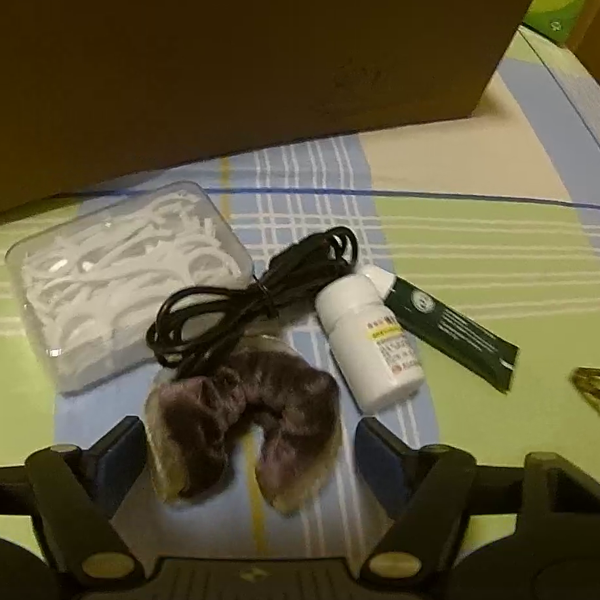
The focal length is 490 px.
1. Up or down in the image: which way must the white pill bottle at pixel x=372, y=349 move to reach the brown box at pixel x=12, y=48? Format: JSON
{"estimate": "up"}
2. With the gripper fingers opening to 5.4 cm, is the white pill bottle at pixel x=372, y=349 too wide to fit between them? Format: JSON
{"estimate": false}
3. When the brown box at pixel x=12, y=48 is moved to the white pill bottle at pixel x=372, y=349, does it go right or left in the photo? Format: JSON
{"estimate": "right"}
